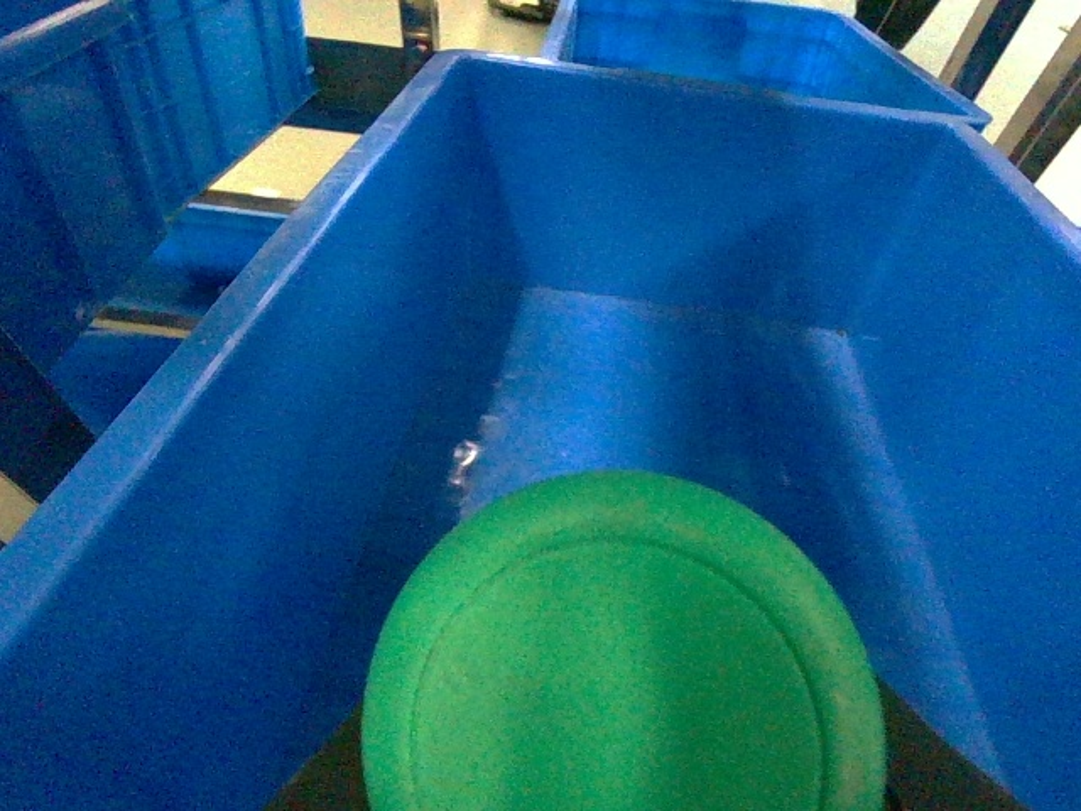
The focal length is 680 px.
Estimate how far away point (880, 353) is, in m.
0.479
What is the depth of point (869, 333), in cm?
50.3
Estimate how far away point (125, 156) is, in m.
0.480
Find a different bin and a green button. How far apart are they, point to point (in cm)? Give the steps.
Different bin: pixel (203, 424), depth ≈ 18.9 cm
Green button: pixel (622, 651), depth ≈ 6.4 cm
Difference in the image plane ≈ 10.7 cm
Depth difference = 18.9 − 6.4 = 12.5 cm
Straight-line distance = √(difference in the image plane² + depth difference²) = √(10.7² + 12.5²) = 16.5 cm
